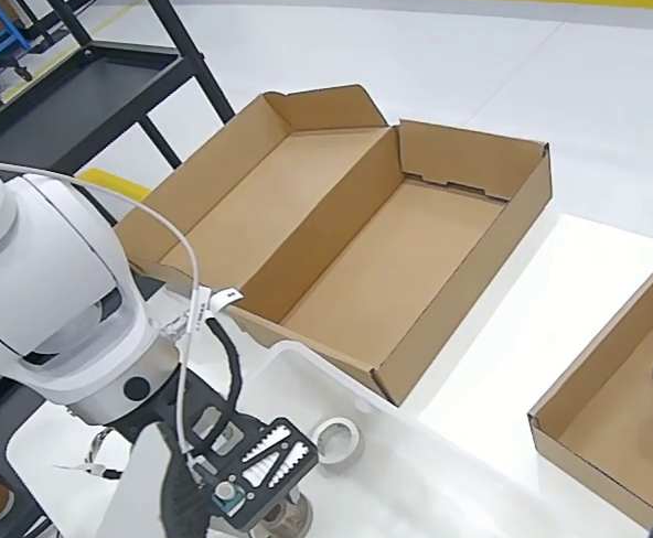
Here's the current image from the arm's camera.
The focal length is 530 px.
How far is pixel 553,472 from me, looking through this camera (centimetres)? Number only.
38.5
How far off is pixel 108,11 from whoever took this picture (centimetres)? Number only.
356.0
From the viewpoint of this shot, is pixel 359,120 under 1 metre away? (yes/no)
yes
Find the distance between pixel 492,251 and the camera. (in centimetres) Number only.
53.4
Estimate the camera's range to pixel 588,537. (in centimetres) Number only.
34.0
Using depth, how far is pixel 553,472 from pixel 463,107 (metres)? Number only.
1.470
